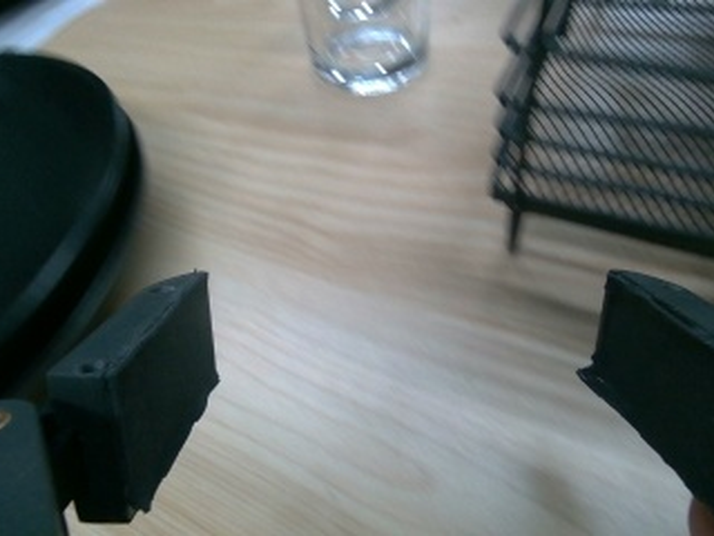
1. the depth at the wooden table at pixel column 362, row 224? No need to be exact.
Roughly 18 centimetres.
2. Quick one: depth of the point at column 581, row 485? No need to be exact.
Roughly 12 centimetres.
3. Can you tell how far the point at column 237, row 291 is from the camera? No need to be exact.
Roughly 17 centimetres.
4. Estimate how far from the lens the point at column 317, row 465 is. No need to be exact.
Roughly 13 centimetres.
